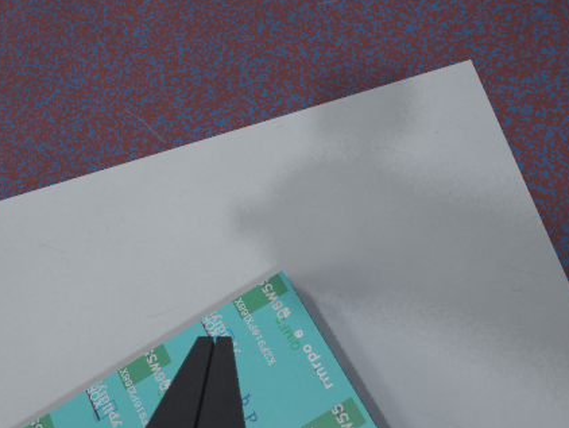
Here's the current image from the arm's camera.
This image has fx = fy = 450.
| the book seen at [287, 424] camera depth | 20.6cm. |
| point [10, 20] camera depth | 31.5cm. |
| point [107, 332] camera depth | 24.7cm. |
| point [20, 193] camera depth | 27.7cm. |
| point [182, 268] camera depth | 25.2cm. |
| point [452, 7] camera depth | 27.5cm. |
| point [278, 319] camera depth | 21.9cm. |
| camera depth of point [291, 328] | 21.7cm. |
